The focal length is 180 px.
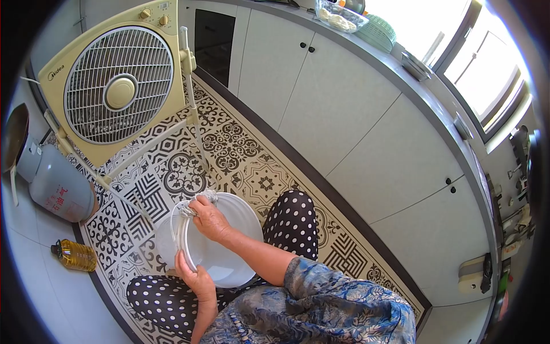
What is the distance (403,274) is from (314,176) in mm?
986

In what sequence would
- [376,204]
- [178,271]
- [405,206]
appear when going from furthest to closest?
[376,204], [405,206], [178,271]

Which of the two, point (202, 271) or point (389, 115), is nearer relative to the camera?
point (202, 271)

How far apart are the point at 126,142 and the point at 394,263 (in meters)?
1.941

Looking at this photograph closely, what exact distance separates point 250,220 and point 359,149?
58.7 centimetres

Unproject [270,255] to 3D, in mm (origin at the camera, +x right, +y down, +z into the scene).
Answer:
(-2, 175, 363)

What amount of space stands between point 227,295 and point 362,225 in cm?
88.0

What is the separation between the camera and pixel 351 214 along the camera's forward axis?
0.990 metres

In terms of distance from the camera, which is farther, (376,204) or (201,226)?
(376,204)

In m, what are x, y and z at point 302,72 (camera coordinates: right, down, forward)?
(0.149, -0.497, 0.734)

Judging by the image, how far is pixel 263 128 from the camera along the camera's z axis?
46.28 inches

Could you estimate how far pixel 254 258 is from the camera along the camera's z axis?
0.369m

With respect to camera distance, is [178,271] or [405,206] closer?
[178,271]

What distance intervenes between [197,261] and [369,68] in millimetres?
1071

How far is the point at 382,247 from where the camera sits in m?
0.911

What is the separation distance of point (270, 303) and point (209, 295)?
0.517 feet

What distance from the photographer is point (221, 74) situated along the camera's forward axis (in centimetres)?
119.6

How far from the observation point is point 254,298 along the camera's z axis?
0.980ft

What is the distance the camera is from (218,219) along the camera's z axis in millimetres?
409

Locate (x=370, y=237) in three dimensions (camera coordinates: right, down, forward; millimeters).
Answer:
(629, 386, 944)

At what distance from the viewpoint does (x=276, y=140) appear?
1.150 m

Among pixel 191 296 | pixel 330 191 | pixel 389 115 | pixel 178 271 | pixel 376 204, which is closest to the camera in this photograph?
pixel 178 271

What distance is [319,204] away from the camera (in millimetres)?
1032
